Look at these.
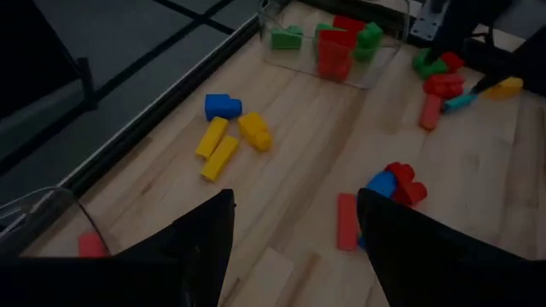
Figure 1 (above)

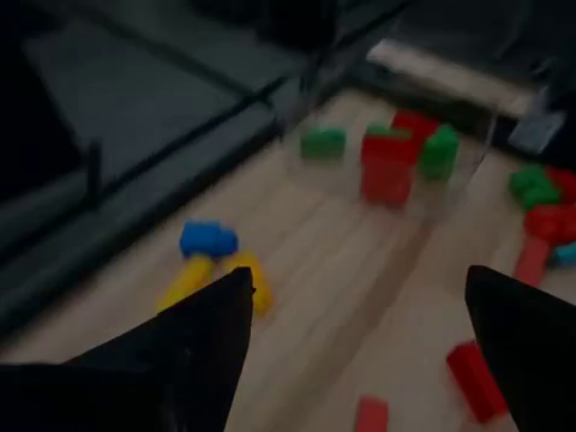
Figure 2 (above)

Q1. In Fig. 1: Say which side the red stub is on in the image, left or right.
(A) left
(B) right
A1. A

